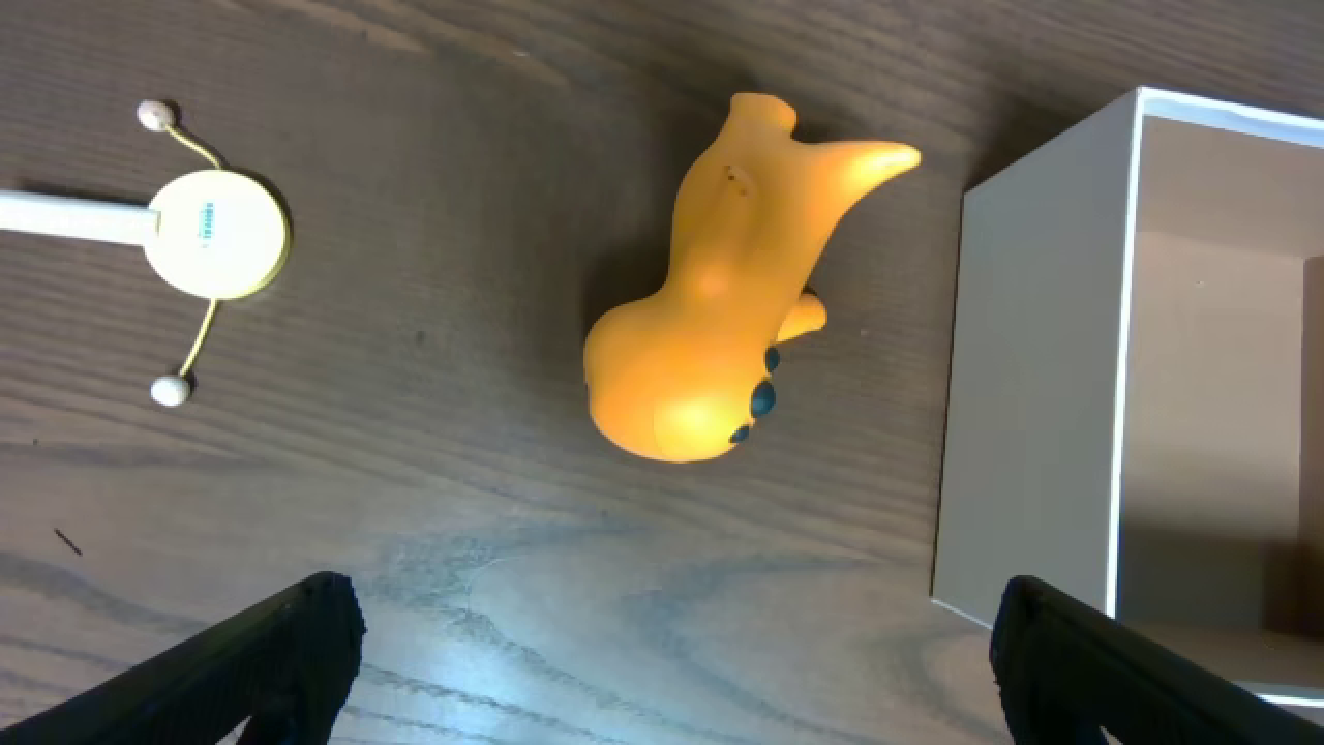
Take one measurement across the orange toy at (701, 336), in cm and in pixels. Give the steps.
Real size ≈ 12.8 cm
Opposite edges: (632, 451), (818, 145)
Size in pixels = √((818 - 632)² + (451 - 145)²) = 358 px
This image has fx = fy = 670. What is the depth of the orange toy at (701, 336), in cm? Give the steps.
Distance = focal length × real size / size in pixels = 670 × 12.8 / 358 = 24.0 cm
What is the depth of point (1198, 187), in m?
0.266
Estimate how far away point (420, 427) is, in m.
0.271
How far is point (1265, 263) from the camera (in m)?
0.326
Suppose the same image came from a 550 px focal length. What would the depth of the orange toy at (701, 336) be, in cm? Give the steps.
Distance = focal length × real size / size in pixels = 550 × 12.8 / 358 = 19.7 cm
